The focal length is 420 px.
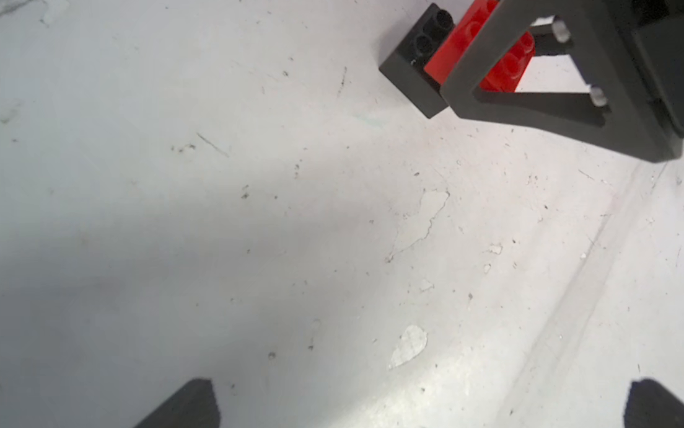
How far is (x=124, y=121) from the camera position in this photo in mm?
152

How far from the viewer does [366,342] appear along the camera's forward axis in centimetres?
16.6

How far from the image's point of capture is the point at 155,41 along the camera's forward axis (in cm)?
15.6

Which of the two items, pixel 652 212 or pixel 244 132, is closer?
pixel 244 132

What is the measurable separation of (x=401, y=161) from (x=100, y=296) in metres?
0.110

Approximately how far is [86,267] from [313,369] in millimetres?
77

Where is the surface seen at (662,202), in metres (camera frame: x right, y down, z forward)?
(0.198, -0.005, 0.226)

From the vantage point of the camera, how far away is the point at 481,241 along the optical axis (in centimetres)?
18.5

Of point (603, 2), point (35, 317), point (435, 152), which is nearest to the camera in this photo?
point (603, 2)

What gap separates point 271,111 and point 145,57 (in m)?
0.043

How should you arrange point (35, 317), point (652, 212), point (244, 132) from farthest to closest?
point (652, 212), point (244, 132), point (35, 317)

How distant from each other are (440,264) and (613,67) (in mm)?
107

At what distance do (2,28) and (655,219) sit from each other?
12.01 inches

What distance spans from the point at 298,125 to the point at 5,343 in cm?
10.1

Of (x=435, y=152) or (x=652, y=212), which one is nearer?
(x=435, y=152)

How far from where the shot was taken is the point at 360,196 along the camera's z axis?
0.562ft

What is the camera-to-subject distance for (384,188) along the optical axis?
17.5cm

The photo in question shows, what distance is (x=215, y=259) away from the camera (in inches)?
6.11

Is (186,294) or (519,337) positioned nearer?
(186,294)

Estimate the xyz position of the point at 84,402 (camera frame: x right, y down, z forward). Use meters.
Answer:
(-0.070, 0.049, 0.143)

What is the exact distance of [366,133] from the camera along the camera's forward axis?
0.175 metres

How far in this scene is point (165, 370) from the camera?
0.149m

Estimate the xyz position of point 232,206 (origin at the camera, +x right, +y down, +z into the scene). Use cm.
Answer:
(-3.6, -0.3, 15.8)
